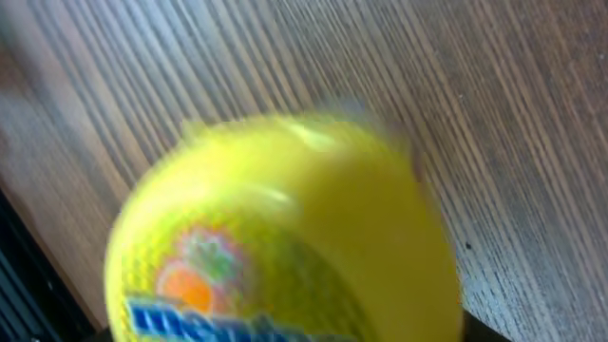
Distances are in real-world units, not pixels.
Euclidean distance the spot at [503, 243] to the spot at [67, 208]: 235 mm.
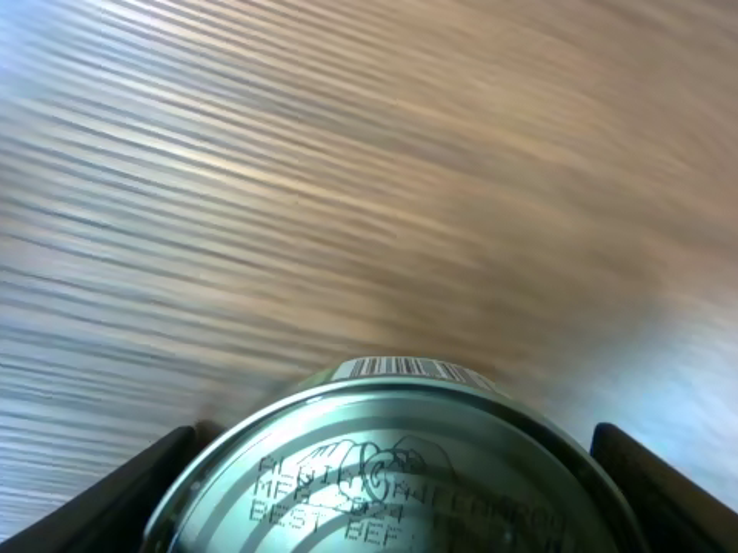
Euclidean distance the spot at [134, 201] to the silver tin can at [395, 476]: 72 mm.
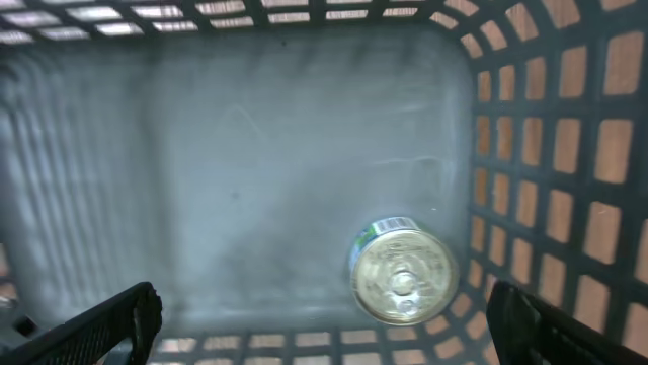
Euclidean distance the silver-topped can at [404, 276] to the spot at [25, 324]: 308 mm.
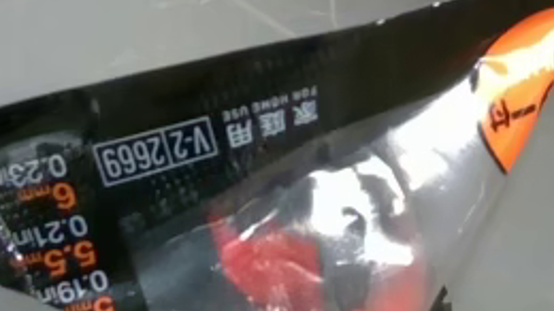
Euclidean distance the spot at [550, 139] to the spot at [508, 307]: 45 mm.
